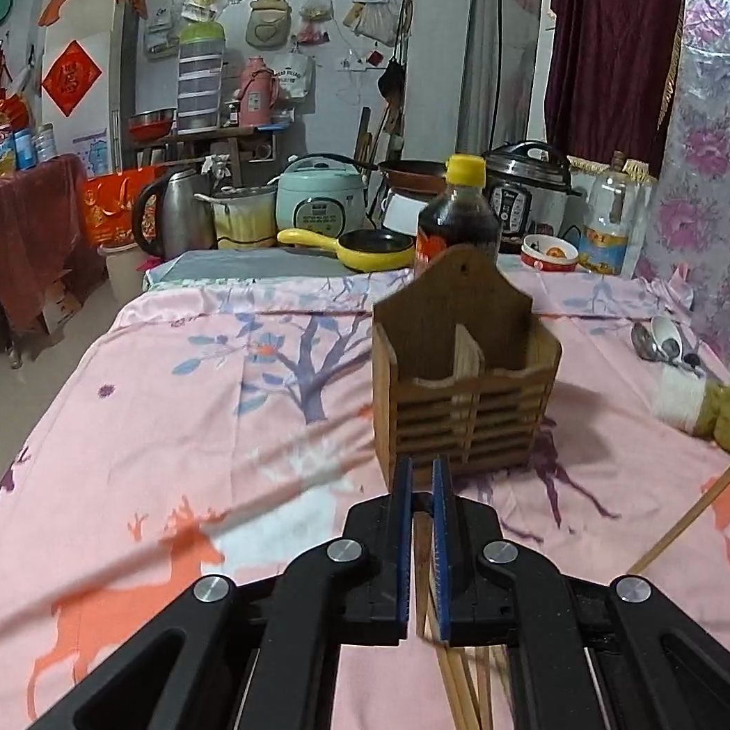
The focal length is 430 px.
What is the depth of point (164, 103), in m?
1.82
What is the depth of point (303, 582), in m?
0.07
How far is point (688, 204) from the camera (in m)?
0.67
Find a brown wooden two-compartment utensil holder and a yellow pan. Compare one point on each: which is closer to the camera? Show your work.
Brown wooden two-compartment utensil holder: at (464, 359), depth ≈ 34.6 cm
Yellow pan: at (364, 249), depth ≈ 78.7 cm
Comparison: 34.6 < 78.7
Answer: brown wooden two-compartment utensil holder
